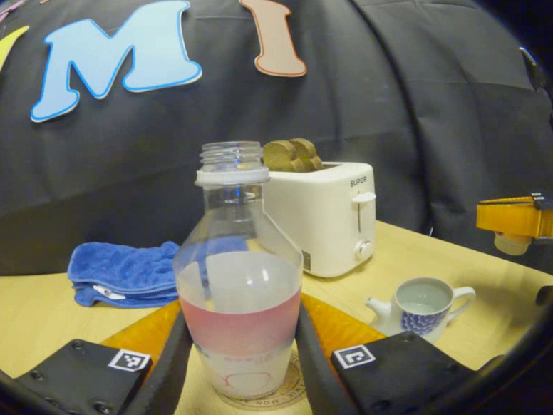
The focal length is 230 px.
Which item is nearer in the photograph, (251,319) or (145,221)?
(251,319)

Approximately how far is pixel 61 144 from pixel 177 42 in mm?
330

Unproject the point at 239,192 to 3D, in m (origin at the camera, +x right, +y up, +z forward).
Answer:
(-0.016, 0.008, 0.098)

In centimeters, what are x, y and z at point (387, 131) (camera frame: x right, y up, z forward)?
(27.5, 19.9, 47.6)

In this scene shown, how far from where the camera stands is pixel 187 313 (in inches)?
3.96

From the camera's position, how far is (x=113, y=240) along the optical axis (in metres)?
0.358

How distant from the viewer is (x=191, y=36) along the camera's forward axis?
1.040 feet

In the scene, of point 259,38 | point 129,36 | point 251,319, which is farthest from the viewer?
point 259,38

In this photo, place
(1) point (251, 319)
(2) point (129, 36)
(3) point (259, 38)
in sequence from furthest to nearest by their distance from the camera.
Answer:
(3) point (259, 38) → (2) point (129, 36) → (1) point (251, 319)

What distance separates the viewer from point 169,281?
30.1 cm

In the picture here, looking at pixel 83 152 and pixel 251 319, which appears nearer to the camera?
pixel 251 319

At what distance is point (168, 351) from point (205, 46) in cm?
52.7

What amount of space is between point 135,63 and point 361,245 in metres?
0.539

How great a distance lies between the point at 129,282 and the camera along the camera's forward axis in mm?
289

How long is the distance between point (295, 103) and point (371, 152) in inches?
8.42

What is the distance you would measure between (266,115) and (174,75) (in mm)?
206

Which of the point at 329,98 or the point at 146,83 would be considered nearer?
the point at 146,83

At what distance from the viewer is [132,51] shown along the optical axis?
0.902ft

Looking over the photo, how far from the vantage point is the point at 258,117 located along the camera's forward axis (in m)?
0.428

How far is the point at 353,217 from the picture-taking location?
309 millimetres

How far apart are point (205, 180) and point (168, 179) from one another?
326 mm

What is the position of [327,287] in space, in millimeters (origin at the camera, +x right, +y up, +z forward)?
(79, -132, 313)

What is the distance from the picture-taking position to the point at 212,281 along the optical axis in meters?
0.091
